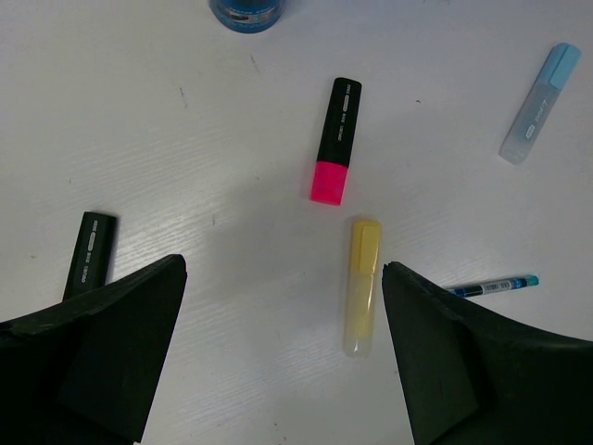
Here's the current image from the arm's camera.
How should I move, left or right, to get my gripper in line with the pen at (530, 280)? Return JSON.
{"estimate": "right"}
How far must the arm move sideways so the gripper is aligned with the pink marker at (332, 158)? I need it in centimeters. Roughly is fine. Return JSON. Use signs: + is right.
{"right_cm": 3}
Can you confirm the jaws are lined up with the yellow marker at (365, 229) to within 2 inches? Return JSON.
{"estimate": false}
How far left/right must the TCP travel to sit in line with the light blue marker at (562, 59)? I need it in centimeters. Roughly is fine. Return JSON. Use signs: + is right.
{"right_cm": 24}
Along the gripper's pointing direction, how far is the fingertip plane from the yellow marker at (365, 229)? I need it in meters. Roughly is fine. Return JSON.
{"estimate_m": 0.11}
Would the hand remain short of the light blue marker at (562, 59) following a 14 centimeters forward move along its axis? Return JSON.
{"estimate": true}
